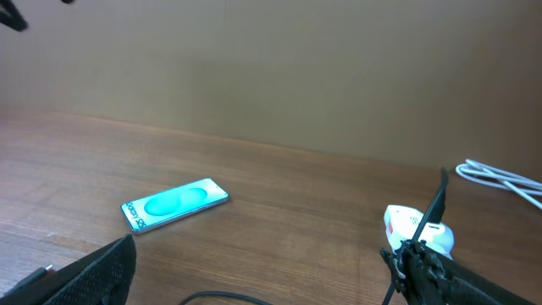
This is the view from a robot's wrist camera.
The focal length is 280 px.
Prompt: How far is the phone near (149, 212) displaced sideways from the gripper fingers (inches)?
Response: 6.5 to the left

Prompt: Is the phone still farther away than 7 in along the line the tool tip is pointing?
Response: Yes

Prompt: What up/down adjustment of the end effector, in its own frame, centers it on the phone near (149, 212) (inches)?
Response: 6.4 down

